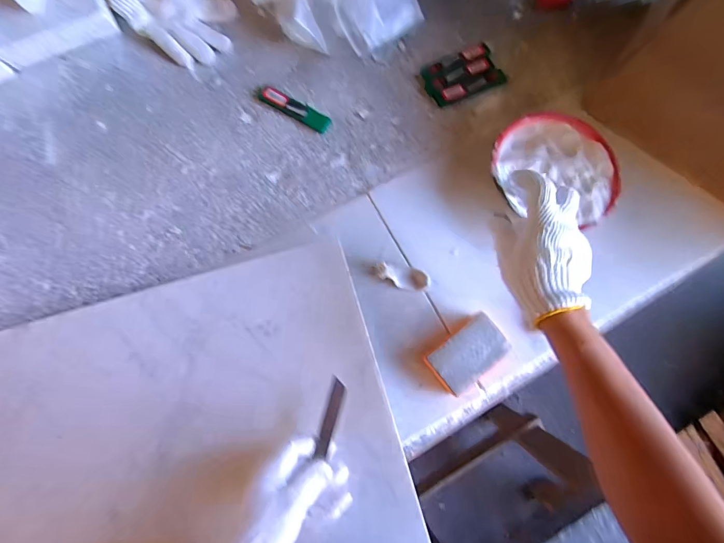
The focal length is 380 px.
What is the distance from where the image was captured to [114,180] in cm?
51.3

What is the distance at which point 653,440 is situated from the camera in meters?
0.28

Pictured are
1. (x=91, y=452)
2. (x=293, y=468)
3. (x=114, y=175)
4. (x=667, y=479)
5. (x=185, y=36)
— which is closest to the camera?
(x=667, y=479)

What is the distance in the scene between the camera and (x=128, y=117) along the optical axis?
1.774 feet

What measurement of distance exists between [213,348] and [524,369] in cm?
38.9

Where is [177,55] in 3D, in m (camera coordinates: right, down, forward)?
(-0.276, -0.324, 0.562)

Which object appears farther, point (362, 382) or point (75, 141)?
point (75, 141)

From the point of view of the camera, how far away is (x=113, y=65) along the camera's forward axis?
0.56 m

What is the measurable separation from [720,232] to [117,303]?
797 millimetres

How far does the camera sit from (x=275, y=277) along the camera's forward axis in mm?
471

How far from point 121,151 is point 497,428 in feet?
3.69

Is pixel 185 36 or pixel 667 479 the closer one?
pixel 667 479

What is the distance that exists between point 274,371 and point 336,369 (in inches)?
2.90

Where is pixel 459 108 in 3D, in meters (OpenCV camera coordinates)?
(0.147, -0.247, 0.570)

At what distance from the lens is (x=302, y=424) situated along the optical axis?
43.0 cm

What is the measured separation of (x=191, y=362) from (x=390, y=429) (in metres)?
0.24

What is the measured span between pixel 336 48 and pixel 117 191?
1.254 feet

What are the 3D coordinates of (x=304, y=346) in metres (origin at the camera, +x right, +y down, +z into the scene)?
(-0.069, 0.091, 0.452)

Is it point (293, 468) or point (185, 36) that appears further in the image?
point (185, 36)

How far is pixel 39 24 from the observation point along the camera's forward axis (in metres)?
0.53

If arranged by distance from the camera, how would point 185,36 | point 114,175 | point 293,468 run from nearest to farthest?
point 293,468
point 114,175
point 185,36

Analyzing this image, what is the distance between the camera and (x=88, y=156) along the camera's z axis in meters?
0.52

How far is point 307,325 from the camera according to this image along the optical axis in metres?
0.46
